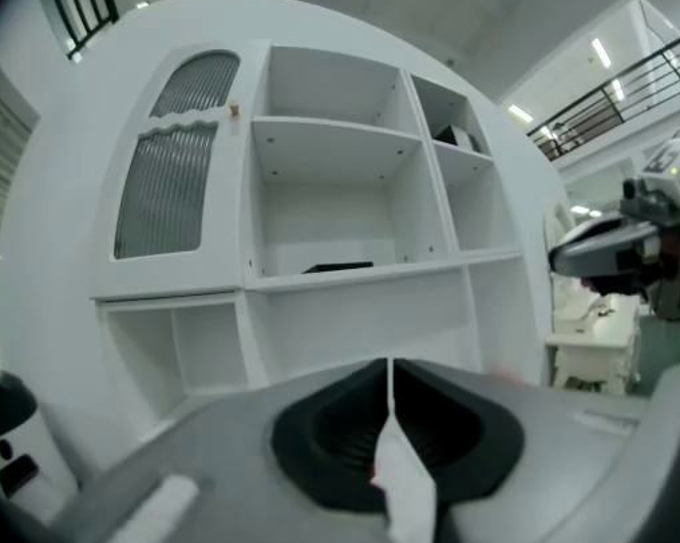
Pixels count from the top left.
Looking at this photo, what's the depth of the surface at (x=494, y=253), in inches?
17 inches.
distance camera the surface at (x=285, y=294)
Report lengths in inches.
22 inches.
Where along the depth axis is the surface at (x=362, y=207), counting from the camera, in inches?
25 inches.
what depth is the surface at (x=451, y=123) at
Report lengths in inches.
25 inches.
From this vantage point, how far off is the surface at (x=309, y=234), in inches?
23 inches.
